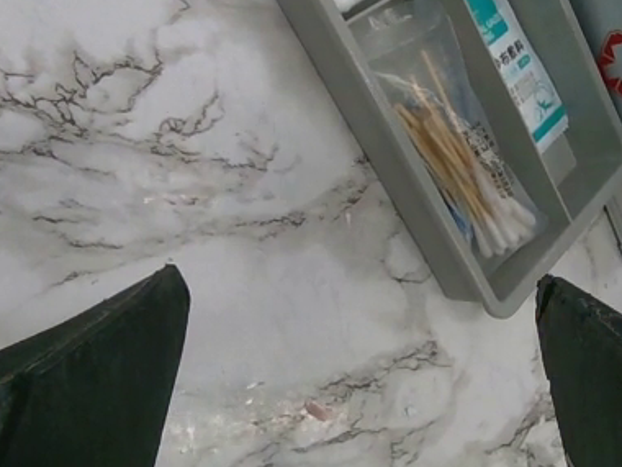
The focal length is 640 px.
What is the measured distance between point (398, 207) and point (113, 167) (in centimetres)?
12.7

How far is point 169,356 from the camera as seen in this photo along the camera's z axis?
0.145m

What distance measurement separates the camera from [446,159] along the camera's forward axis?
0.956 feet

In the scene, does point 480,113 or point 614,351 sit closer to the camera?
point 614,351

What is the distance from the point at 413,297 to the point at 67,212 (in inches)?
6.12

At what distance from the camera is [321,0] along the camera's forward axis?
24.3 cm

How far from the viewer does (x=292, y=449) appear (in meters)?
0.268

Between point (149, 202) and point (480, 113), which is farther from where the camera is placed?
point (480, 113)

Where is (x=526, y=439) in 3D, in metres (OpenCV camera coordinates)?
(0.116, 0.111, 0.337)

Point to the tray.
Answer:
[418,182]

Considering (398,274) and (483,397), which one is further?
(483,397)

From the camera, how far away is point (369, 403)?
0.942 feet

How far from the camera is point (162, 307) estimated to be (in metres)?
0.141

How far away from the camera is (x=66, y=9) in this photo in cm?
23.0

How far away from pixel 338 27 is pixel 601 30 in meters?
0.160

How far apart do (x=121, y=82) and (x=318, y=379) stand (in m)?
0.141

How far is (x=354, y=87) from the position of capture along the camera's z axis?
265mm

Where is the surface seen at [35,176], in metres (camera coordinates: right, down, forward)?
(-0.091, -0.019, 0.224)
